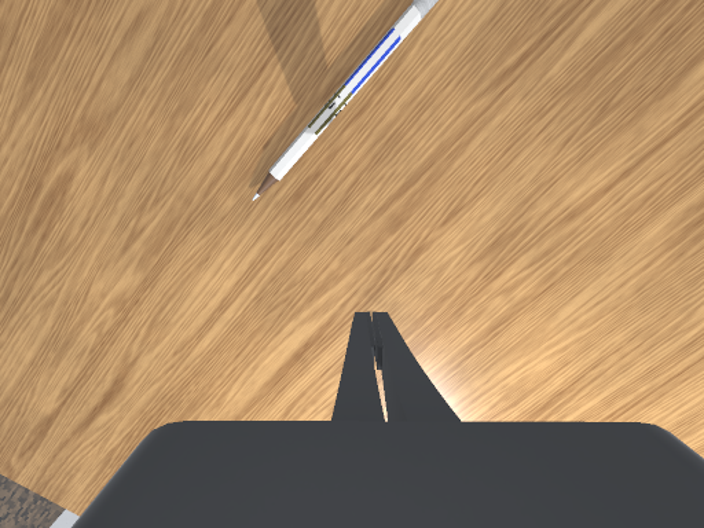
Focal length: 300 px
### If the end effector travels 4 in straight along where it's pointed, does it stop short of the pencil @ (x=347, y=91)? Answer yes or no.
no

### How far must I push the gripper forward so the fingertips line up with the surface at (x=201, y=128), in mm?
58 mm

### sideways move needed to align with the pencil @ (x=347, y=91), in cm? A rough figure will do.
1 cm to the left

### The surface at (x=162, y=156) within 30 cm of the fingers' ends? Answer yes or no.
yes

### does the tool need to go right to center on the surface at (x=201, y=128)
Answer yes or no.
no

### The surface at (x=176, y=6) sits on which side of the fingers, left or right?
left

